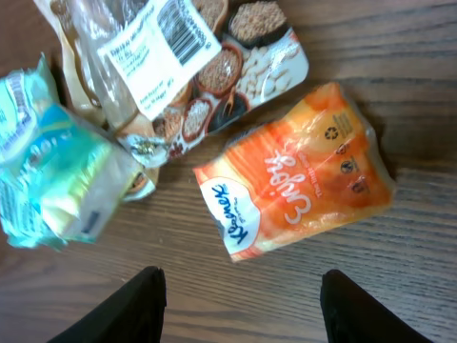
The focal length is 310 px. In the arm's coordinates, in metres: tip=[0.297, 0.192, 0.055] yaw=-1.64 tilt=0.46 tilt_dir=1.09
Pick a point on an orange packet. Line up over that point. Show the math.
Orange packet: pixel (298, 181)
Where the gripper would land: (282, 235)
Error right in the image ≈ 0.006 m
Error up in the image ≈ 0.023 m
Image right, in the arm's axes = (cos(yaw), sin(yaw)) = (cos(-1.64), sin(-1.64)) = (-0.069, -0.998)
Image up, in the arm's axes = (-sin(yaw), cos(yaw)) = (0.998, -0.069)
Move = error right × image right + error up × image up = 0.006 × (-0.069, -0.998) + 0.023 × (0.998, -0.069) = (0.023, -0.008) m
Target = tip + move = (0.297, 0.192) + (0.023, -0.008) = (0.320, 0.184) m
Distance to move = √(0.023² + (-0.008)²) = 0.024 m
Lined up before moving (within 0.02 m)? 0.024 ≥ 0.02, so no
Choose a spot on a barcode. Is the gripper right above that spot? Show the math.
Barcode: pixel (186, 43)
Where the gripper would land: (282, 235)
Error right in the image ≈ -0.037 m
Error up in the image ≈ 0.075 m
Image right, in the arm's axes = (cos(yaw), sin(yaw)) = (cos(-1.64), sin(-1.64)) = (-0.069, -0.998)
Image up, in the arm's axes = (-sin(yaw), cos(yaw)) = (0.998, -0.069)
Move = error right × image right + error up × image up = -0.037 × (-0.069, -0.998) + 0.075 × (0.998, -0.069) = (0.077, 0.032) m
Target = tip + move = (0.297, 0.192) + (0.077, 0.032) = (0.374, 0.224) m
Distance to move = √(0.077² + 0.032²) = 0.083 m
Lined up (within 0.02 m)? 0.083 ≥ 0.02, so no
